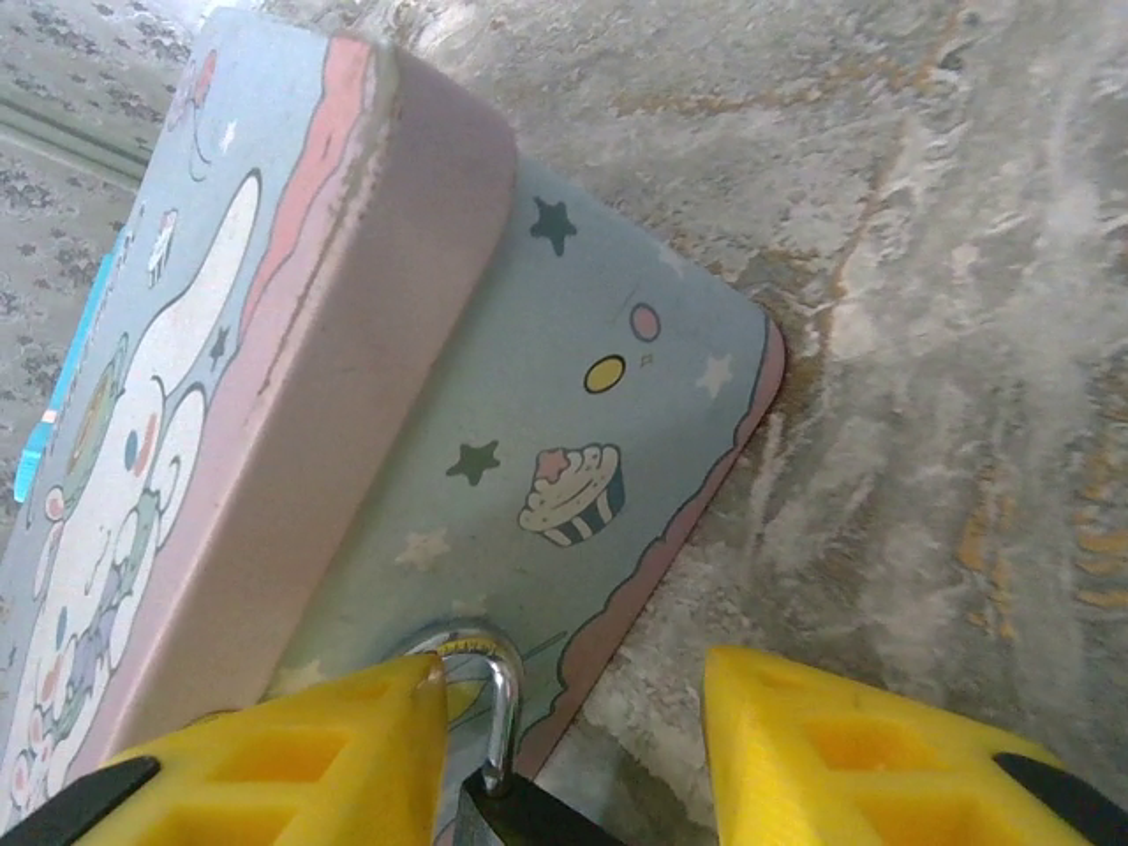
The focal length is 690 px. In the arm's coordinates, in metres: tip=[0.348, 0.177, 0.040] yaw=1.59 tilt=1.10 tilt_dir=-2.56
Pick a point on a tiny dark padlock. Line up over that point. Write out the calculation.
Tiny dark padlock: pixel (531, 820)
Where the gripper would land: (688, 688)
Error right in the image ≈ -0.011 m
Error up in the image ≈ -0.018 m
Image right, in the arm's axes = (cos(yaw), sin(yaw)) = (cos(1.59), sin(1.59)) = (-0.019, 1.000)
Image up, in the arm's axes = (-sin(yaw), cos(yaw)) = (-1.000, -0.019)
Move = error right * image right + error up * image up = -0.011 * (-0.019, 1.000) + (-0.018) * (-1.000, -0.019) = (0.018, -0.011) m
New position = tip + move = (0.348, 0.177) + (0.018, -0.011) = (0.366, 0.166) m
Length of the move = sqrt(0.018^2 + (-0.011)^2) = 0.021 m
Lined up already (within 0.02 m)? 0.021 >= 0.02, so no
